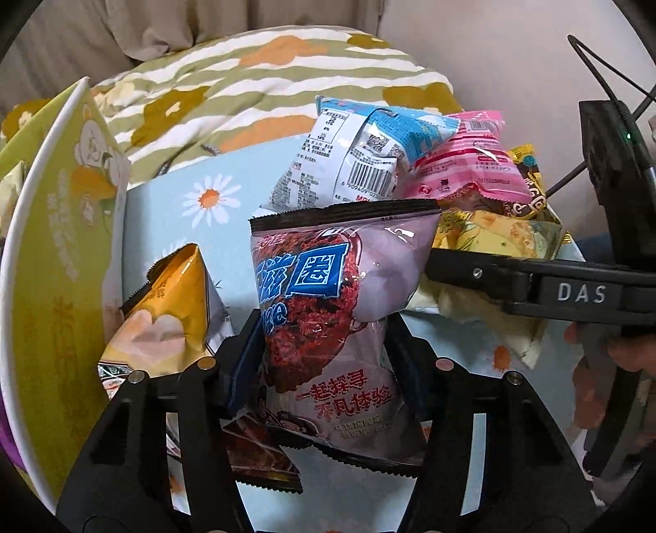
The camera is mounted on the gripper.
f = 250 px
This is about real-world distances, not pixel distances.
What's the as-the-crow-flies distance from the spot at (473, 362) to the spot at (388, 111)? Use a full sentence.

The Euclidean distance from the spot at (473, 362) to the spot at (388, 111) measures 0.197 m.

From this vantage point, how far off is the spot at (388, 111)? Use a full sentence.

The depth of the spot at (388, 111) is 0.146 m.

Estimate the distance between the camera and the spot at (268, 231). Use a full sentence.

The camera sees the spot at (268, 231) at a depth of 0.113 m.

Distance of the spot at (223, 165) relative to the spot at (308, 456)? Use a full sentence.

Between the spot at (308, 456) and the spot at (223, 165), the distance is 0.248 m.

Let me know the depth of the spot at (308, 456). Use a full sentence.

The camera depth at the spot at (308, 456) is 0.125 m.

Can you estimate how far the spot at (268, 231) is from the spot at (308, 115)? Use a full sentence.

Between the spot at (308, 115) and the spot at (268, 231), the distance is 0.508 m.

